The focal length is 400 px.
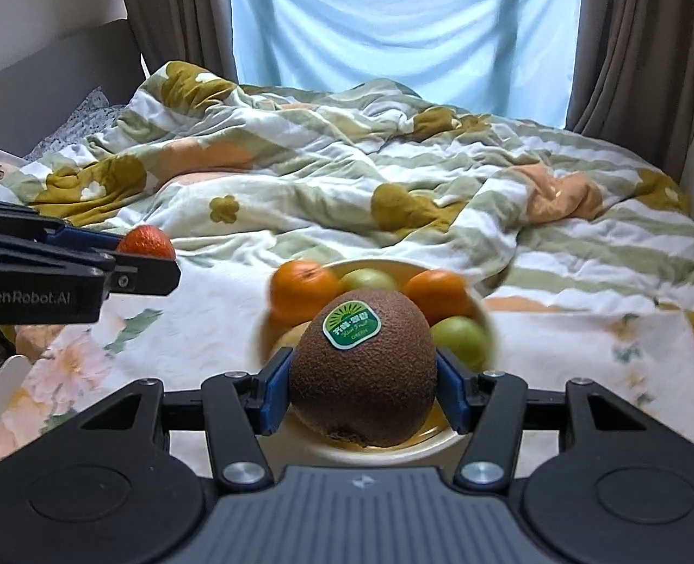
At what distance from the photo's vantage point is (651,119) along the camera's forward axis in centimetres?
97.3

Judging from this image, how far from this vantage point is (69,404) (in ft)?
0.992

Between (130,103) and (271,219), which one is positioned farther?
(130,103)

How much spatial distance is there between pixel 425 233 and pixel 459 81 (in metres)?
0.947

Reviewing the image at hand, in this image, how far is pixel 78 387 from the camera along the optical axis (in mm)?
316

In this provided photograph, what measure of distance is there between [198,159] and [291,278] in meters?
0.715

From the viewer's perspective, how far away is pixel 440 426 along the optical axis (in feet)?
0.906

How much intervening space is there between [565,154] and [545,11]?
57.4 centimetres

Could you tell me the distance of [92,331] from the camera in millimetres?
365

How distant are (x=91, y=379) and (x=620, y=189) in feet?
3.468

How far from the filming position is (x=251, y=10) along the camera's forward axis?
130.1cm

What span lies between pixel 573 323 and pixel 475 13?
1.233 m

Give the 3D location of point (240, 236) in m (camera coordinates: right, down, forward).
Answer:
(-0.204, -0.086, 0.753)

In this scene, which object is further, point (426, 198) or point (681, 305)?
point (426, 198)

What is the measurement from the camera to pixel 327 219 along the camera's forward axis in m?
0.768

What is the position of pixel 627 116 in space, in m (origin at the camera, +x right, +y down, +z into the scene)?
(0.918, -0.530, 1.013)

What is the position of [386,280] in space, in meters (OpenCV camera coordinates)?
(0.033, -0.001, 0.335)

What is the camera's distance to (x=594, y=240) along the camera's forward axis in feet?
2.323

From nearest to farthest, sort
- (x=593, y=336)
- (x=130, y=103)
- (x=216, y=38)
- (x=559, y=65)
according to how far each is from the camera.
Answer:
(x=593, y=336) < (x=130, y=103) < (x=559, y=65) < (x=216, y=38)

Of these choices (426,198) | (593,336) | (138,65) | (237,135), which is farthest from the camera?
(138,65)

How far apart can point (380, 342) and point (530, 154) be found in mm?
932

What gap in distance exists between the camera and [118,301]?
0.396m

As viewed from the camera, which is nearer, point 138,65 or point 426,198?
point 426,198
